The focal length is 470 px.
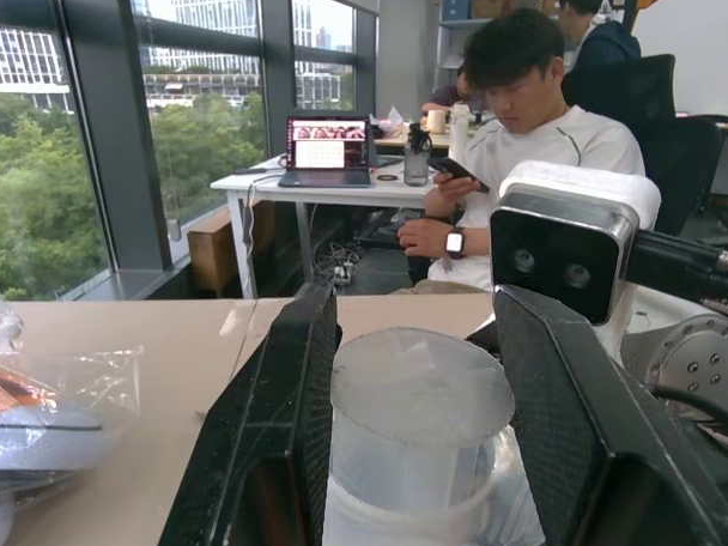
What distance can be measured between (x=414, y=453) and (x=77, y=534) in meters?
0.323

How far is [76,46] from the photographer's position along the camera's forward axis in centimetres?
112.9

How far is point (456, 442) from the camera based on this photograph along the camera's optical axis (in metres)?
0.092

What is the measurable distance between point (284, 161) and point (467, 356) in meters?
1.626

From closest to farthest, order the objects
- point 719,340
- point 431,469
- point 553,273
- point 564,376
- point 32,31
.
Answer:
point 564,376, point 431,469, point 553,273, point 719,340, point 32,31

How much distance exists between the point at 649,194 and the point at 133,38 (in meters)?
1.342

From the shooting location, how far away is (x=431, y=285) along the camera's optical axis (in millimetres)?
1019

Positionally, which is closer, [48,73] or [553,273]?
[553,273]

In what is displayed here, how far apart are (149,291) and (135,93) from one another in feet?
1.656

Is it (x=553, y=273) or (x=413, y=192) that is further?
(x=413, y=192)

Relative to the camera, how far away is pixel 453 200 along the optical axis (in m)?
1.043

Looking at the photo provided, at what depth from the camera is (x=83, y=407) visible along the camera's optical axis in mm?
339

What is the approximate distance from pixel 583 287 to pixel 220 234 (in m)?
1.424

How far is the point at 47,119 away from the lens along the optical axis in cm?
111.0

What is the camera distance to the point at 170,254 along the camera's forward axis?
4.592 feet

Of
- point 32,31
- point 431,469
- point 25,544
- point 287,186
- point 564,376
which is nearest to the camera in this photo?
point 564,376

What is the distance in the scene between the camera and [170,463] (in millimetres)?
367

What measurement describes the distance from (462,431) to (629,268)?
0.079 meters

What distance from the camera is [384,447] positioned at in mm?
94

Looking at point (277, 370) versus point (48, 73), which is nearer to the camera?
point (277, 370)

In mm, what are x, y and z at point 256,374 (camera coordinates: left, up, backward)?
(16, -15, -70)

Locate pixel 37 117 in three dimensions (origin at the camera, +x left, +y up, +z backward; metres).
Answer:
(0.748, 0.357, -1.089)

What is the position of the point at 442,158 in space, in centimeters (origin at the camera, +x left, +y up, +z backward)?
(-16.0, 23.2, -96.7)
